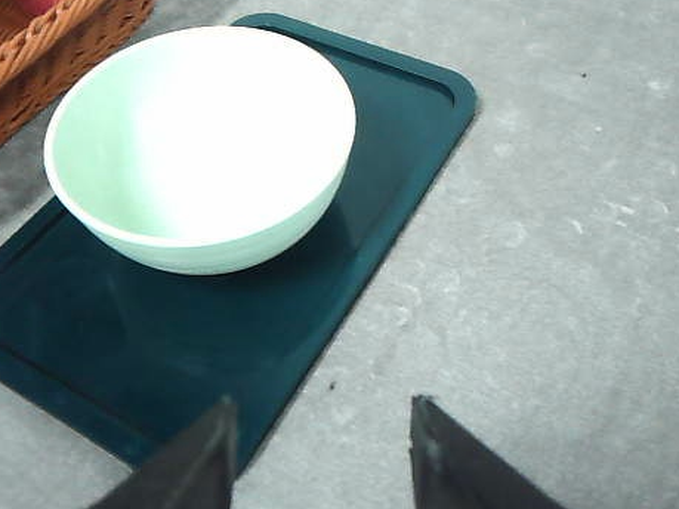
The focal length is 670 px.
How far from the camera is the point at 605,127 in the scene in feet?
1.210

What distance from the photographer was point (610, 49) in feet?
1.332

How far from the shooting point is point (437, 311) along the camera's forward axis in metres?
0.305

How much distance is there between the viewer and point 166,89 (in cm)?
32.6

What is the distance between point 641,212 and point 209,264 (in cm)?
21.3

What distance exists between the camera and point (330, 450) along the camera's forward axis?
0.882ft

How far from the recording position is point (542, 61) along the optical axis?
1.317 feet

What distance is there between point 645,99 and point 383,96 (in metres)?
0.145

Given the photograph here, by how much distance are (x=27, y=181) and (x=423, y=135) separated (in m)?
0.215

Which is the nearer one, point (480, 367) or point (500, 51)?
point (480, 367)

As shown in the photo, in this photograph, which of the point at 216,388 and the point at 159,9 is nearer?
the point at 216,388

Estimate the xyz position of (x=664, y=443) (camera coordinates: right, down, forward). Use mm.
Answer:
(128, 74, 269)

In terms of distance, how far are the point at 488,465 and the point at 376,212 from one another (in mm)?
242

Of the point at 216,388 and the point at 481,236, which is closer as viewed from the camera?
the point at 216,388

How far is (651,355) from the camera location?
11.43 inches

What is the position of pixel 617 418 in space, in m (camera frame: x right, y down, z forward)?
(0.113, 0.066, 0.275)

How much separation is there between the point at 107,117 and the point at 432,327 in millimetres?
178

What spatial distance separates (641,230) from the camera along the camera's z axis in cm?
32.9

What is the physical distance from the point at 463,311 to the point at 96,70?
0.654 ft

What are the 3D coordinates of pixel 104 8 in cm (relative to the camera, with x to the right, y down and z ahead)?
(-13.1, -13.8, 37.3)

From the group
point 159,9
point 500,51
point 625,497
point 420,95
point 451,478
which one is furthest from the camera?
point 159,9

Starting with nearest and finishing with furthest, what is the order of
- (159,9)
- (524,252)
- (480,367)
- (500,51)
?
1. (480,367)
2. (524,252)
3. (500,51)
4. (159,9)

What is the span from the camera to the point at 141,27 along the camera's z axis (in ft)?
1.417
